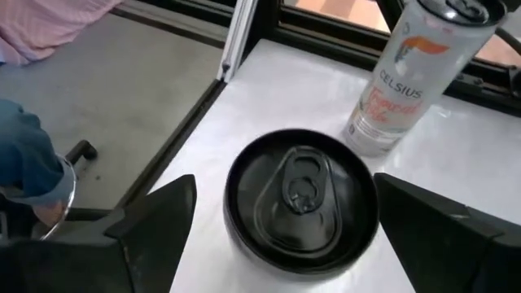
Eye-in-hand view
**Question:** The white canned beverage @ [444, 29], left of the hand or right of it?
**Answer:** right

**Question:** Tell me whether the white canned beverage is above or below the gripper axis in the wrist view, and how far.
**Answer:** 6.7 cm up

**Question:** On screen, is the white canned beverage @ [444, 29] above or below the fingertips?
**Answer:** above

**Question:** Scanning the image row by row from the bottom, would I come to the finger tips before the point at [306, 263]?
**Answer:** no

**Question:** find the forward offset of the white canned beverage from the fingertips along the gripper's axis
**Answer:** 8.7 cm

